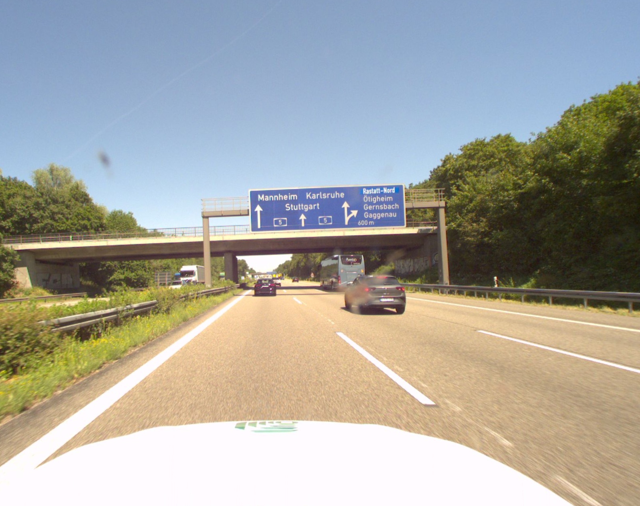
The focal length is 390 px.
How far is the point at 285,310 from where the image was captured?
17730 millimetres

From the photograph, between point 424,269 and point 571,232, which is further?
point 424,269

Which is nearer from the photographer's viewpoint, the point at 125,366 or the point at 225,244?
the point at 125,366

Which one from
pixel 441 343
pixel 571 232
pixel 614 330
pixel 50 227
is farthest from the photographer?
pixel 50 227

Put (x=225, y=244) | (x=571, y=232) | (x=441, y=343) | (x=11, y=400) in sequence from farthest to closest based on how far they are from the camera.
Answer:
(x=225, y=244), (x=571, y=232), (x=441, y=343), (x=11, y=400)

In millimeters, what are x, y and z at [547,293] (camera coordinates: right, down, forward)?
(10392, 1953, 20101)

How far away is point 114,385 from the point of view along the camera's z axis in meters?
5.12

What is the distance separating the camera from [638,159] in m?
19.2

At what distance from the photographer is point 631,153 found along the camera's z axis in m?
19.9

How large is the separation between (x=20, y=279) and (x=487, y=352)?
5208cm

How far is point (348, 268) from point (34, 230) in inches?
1985

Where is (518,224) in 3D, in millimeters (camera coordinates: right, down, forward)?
(13649, -1899, 30293)

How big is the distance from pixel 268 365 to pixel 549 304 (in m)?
16.8

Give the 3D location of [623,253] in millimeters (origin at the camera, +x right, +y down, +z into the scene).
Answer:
(15117, 117, 22548)

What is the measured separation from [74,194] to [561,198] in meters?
65.0

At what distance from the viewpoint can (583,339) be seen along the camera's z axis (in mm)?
9551

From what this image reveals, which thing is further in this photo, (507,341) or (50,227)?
(50,227)

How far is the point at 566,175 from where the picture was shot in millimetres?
25825

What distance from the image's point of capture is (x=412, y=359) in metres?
7.24

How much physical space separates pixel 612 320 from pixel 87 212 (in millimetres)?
66527

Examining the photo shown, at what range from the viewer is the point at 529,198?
93.9 feet

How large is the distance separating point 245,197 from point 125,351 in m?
24.9

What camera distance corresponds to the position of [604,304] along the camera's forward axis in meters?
19.6
